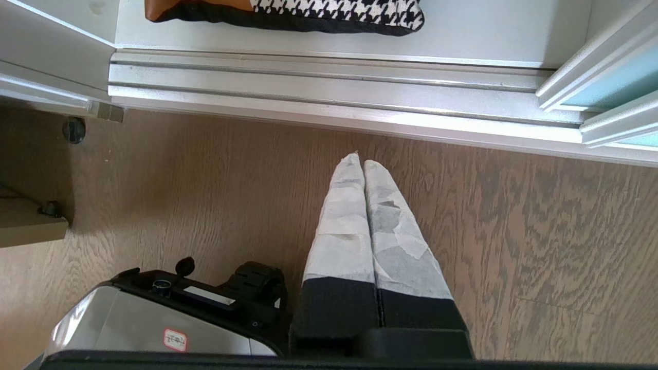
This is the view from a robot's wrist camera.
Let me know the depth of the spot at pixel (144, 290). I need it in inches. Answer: 16.2 inches
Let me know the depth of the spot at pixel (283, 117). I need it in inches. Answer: 22.3 inches
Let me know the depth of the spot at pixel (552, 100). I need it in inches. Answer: 15.7 inches
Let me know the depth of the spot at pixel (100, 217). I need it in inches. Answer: 29.1 inches
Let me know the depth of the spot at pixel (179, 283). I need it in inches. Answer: 17.5 inches
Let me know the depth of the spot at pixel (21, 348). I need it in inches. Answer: 32.2 inches
